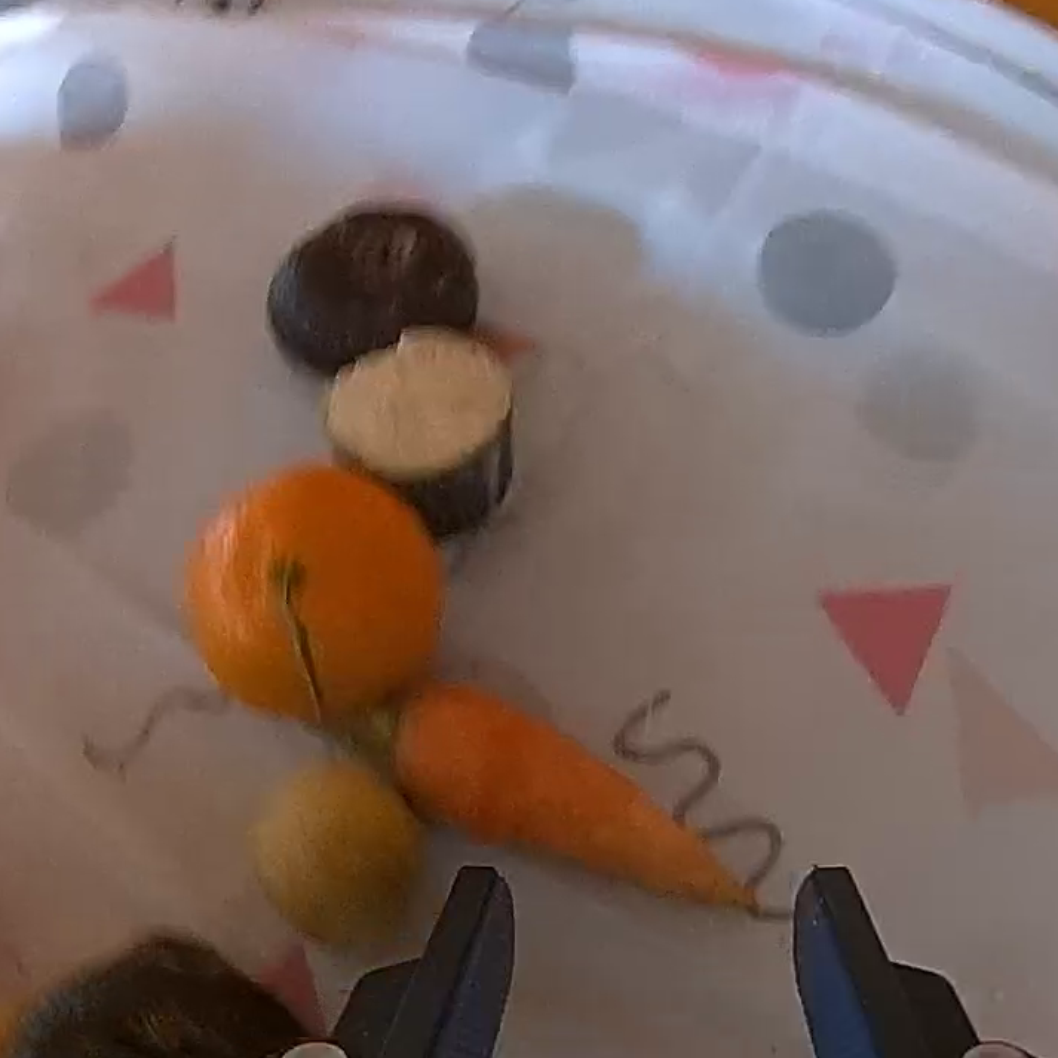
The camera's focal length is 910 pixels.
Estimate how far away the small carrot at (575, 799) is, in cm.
14.1
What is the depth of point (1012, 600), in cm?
17.3
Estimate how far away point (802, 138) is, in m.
0.188
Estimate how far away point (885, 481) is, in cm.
18.1
